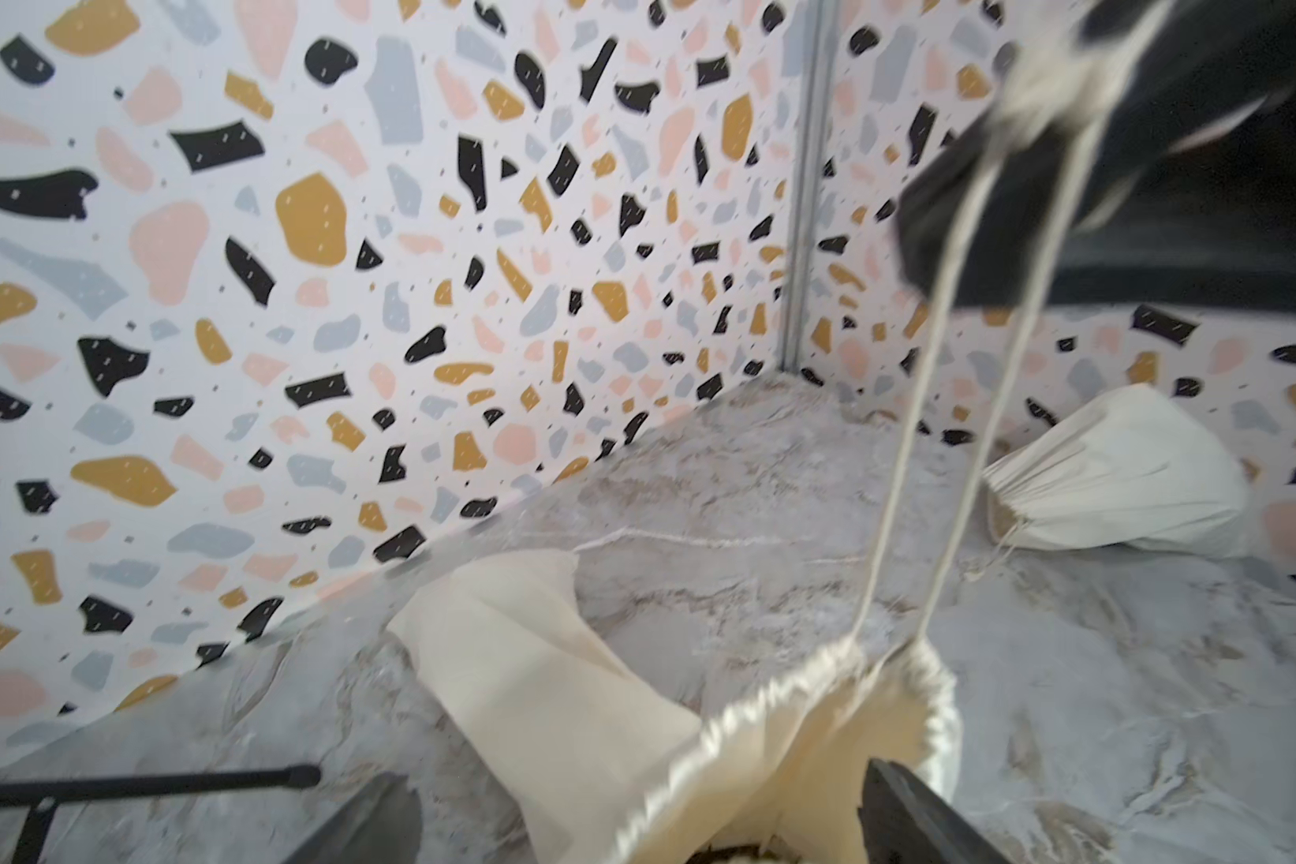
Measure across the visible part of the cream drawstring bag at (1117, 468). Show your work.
Actual size ≈ 14.6 cm
Opposite edges: (1114, 543), (1121, 388)
Size in pixels = √((1121 - 1114)² + (543 - 388)²) = 155 px
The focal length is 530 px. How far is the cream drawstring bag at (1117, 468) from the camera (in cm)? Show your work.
Depth = focal length × actual size / size in pixels = 530 × 14.6 / 155 = 49.9 cm
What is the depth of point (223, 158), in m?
0.384
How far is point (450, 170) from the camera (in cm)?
48.1
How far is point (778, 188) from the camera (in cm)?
74.2
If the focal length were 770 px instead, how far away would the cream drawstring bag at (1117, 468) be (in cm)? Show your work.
Depth = focal length × actual size / size in pixels = 770 × 14.6 / 155 = 72.5 cm
